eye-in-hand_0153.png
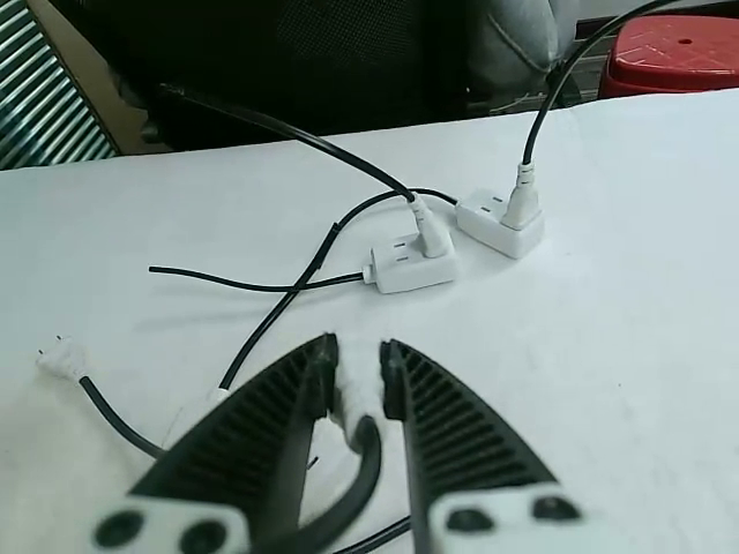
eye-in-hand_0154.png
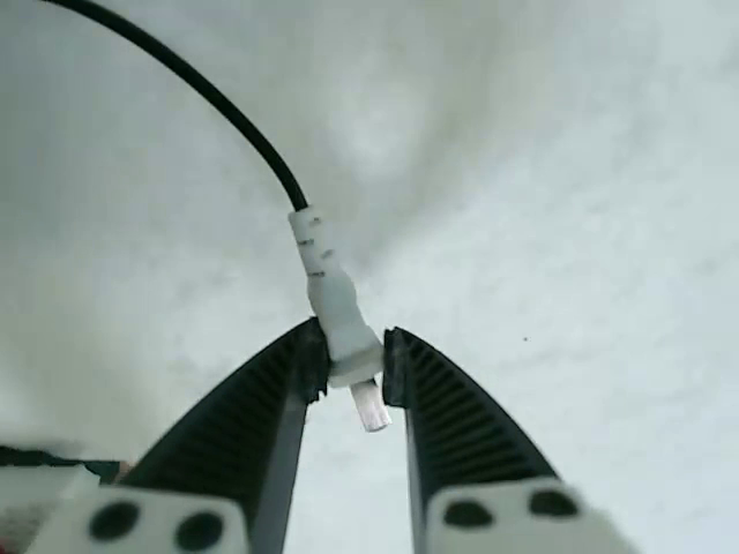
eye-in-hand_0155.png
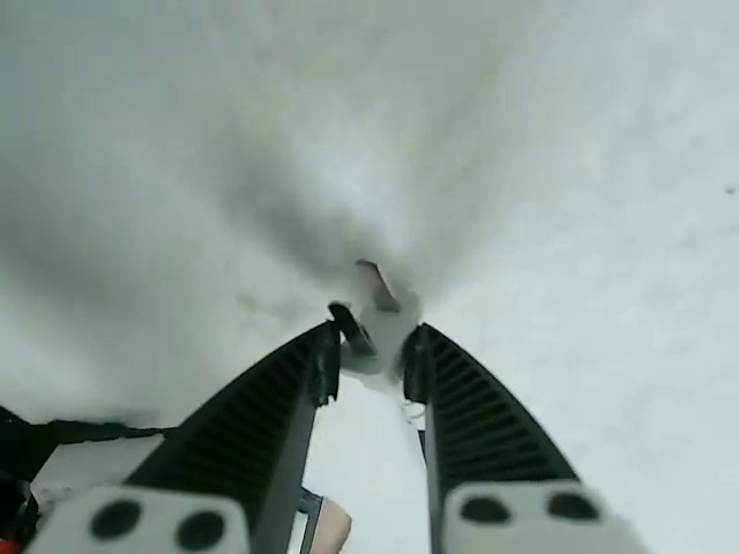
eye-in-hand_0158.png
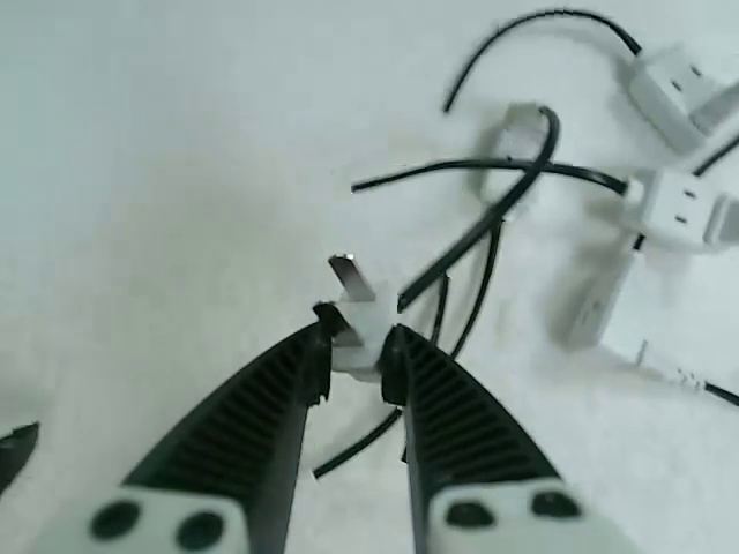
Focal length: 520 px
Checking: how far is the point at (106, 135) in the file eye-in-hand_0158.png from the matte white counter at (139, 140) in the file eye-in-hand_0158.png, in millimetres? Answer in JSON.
{"estimate_mm": 22}
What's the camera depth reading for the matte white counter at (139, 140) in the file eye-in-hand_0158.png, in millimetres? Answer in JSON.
{"estimate_mm": 320}
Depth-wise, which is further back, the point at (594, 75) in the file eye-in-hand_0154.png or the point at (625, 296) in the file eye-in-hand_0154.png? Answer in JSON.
{"estimate": "point at (625, 296) in the file eye-in-hand_0154.png"}
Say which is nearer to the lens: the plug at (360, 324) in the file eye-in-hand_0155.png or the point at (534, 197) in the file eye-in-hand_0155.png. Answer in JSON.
{"estimate": "point at (534, 197) in the file eye-in-hand_0155.png"}
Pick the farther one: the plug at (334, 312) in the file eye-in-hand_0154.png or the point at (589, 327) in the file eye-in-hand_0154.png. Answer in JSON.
{"estimate": "point at (589, 327) in the file eye-in-hand_0154.png"}
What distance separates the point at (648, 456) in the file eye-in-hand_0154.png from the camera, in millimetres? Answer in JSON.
{"estimate_mm": 173}
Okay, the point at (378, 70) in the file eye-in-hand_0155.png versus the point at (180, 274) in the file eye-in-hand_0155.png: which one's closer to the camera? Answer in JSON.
{"estimate": "point at (378, 70) in the file eye-in-hand_0155.png"}
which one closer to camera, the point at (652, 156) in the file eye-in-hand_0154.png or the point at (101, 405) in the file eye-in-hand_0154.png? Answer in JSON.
{"estimate": "point at (652, 156) in the file eye-in-hand_0154.png"}
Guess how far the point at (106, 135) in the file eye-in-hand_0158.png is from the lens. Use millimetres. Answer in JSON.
{"estimate_mm": 325}
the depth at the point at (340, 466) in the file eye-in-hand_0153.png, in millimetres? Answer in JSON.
{"estimate_mm": 250}
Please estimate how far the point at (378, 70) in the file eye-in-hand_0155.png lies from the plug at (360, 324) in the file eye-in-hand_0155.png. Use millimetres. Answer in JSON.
{"estimate_mm": 63}
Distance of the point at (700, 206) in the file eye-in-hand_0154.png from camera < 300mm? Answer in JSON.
{"estimate": true}
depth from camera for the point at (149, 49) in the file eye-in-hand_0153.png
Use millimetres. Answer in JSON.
{"estimate_mm": 578}
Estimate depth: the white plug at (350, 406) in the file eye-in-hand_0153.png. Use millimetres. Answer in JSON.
{"estimate_mm": 118}
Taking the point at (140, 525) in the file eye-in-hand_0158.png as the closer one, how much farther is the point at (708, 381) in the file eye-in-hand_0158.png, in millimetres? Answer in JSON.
{"estimate_mm": 181}
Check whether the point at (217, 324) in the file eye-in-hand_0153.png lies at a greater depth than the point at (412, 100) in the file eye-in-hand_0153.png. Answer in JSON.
{"estimate": false}
